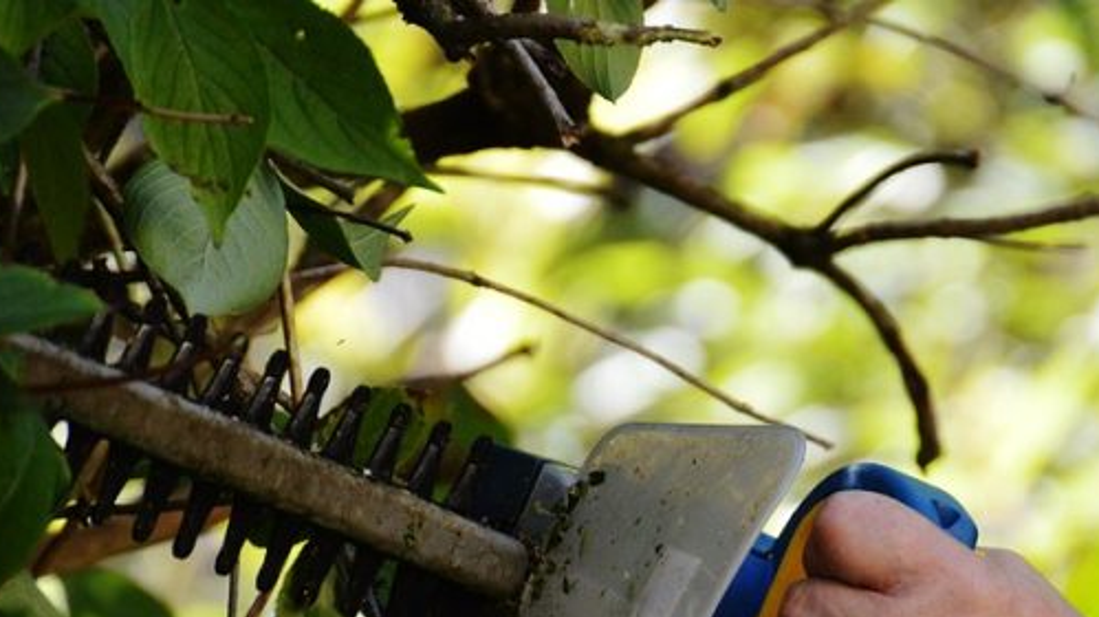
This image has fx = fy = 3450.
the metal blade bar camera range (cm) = 104
